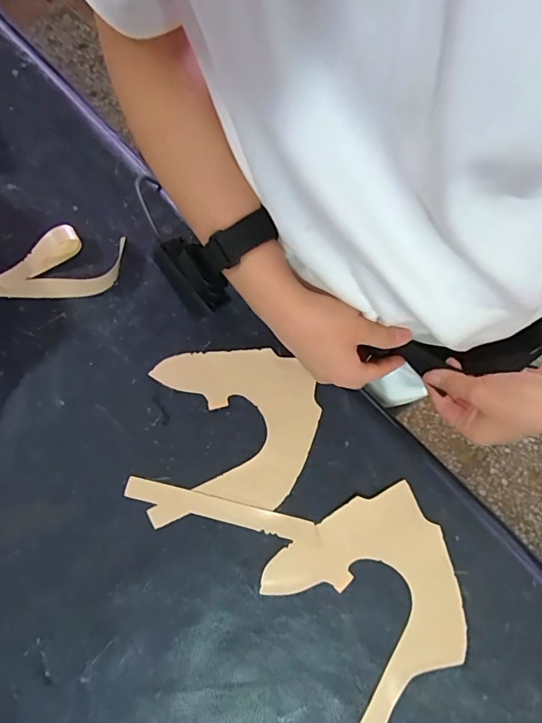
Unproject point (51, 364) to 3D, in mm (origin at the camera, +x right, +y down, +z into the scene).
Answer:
(-221, 4, 438)

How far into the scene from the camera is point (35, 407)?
0.427 m

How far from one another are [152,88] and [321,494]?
34.8cm

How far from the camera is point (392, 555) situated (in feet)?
1.302

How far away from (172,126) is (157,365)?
0.212m

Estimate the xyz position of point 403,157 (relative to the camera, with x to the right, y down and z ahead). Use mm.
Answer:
(65, -101, 234)

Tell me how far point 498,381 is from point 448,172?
204 mm

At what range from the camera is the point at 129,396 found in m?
0.434

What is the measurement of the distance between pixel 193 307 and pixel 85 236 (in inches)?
7.44

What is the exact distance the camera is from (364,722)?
1.176 feet

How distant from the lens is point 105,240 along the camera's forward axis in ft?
1.563

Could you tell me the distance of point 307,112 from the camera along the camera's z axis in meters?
0.226

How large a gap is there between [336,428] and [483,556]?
17.0 cm

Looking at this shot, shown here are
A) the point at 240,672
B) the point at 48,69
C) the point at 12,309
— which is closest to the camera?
the point at 240,672

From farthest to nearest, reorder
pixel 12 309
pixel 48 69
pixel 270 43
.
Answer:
pixel 48 69 → pixel 12 309 → pixel 270 43

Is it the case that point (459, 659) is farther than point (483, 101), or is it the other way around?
point (459, 659)

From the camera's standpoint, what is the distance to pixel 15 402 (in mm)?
425

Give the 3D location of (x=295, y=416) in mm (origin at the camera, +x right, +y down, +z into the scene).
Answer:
(23, 54, 431)

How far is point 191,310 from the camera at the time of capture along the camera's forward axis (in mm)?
378

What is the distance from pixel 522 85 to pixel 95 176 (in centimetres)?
44.4

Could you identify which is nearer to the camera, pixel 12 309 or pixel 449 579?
pixel 449 579

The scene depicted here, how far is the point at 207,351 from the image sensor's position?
17.60 inches

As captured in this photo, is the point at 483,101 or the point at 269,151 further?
the point at 269,151
